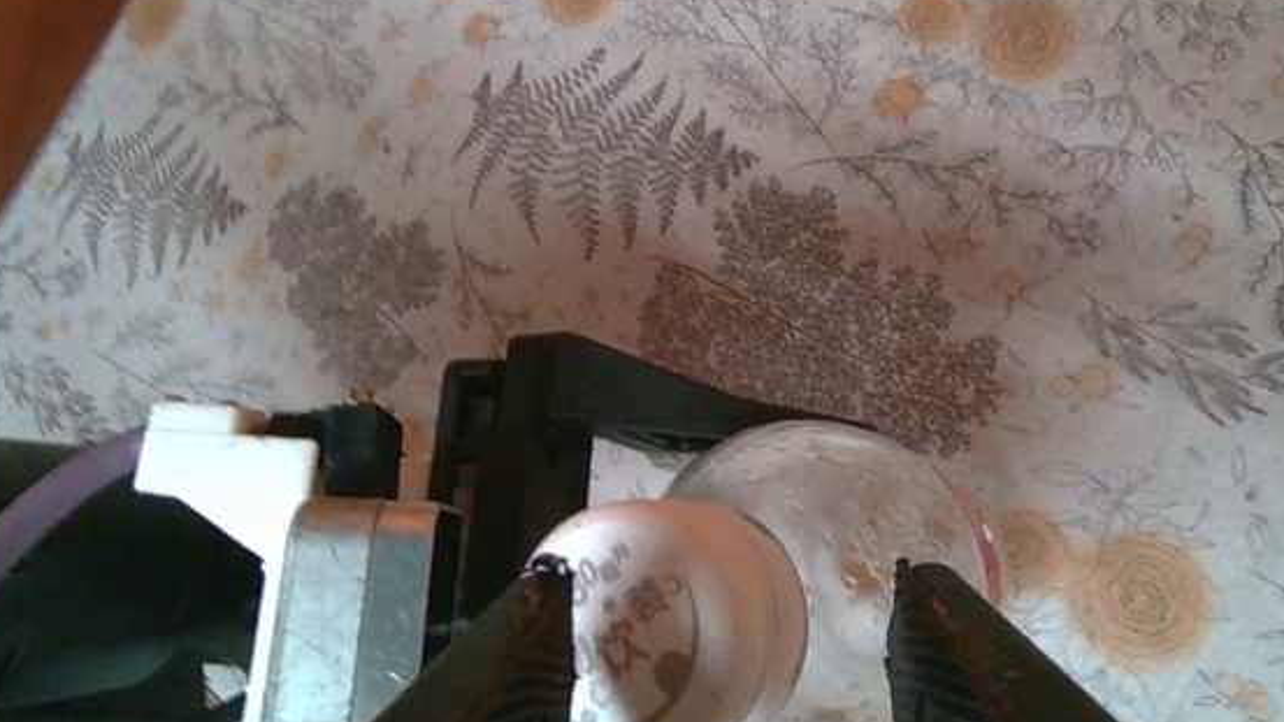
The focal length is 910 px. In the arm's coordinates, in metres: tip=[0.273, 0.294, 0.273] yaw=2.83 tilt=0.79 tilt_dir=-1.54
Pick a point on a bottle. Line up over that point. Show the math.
Bottle: at (734, 593)
Going straight down, the gripper lands at: (750, 609)
Error right in the picture ≈ -0.003 m
Error up in the picture ≈ 0.001 m
Picture right, in the arm's axes = (cos(yaw), sin(yaw)) = (cos(2.83), sin(2.83)) = (-0.952, 0.307)
Picture up, in the arm's axes = (-sin(yaw), cos(yaw)) = (-0.307, -0.952)
Move = error right × picture right + error up × picture up = -0.003 × (-0.952, 0.307) + 0.001 × (-0.307, -0.952) = (0.003, -0.002) m
New position = tip + move = (0.273, 0.294) + (0.003, -0.002) = (0.276, 0.292) m
Length of the move = √(0.003² + (-0.002)²) = 0.004 m
Already lined up (within 0.02 m)? 0.004 < 0.02, so yes
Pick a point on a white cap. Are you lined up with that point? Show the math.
White cap: at (688, 602)
Going straight down, the gripper lands at: (750, 609)
Error right in the picture ≈ -0.007 m
Error up in the picture ≈ 0.001 m
Picture right, in the arm's axes = (cos(yaw), sin(yaw)) = (cos(2.83), sin(2.83)) = (-0.952, 0.307)
Picture up, in the arm's axes = (-sin(yaw), cos(yaw)) = (-0.307, -0.952)
Move = error right × picture right + error up × picture up = -0.007 × (-0.952, 0.307) + 0.001 × (-0.307, -0.952) = (0.006, -0.003) m
New position = tip + move = (0.273, 0.294) + (0.006, -0.003) = (0.279, 0.291) m
Length of the move = √(0.006² + (-0.003)²) = 0.007 m
Lined up (within 0.02 m)? 0.007 < 0.02, so yes
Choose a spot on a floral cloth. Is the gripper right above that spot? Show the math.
Floral cloth: at (976, 103)
Going straight down, the gripper lands at: (750, 609)
Error right in the picture ≈ 0.023 m
Error up in the picture ≈ 0.183 m
Picture right, in the arm's axes = (cos(yaw), sin(yaw)) = (cos(2.83), sin(2.83)) = (-0.952, 0.307)
Picture up, in the arm's axes = (-sin(yaw), cos(yaw)) = (-0.307, -0.952)
Move = error right × picture right + error up × picture up = 0.023 × (-0.952, 0.307) + 0.183 × (-0.307, -0.952) = (-0.078, -0.167) m
New position = tip + move = (0.273, 0.294) + (-0.078, -0.167) = (0.195, 0.127) m
Length of the move = √((-0.078)² + (-0.167)²) = 0.184 m
Lined up (within 0.02 m)? 0.184 ≥ 0.02, so no
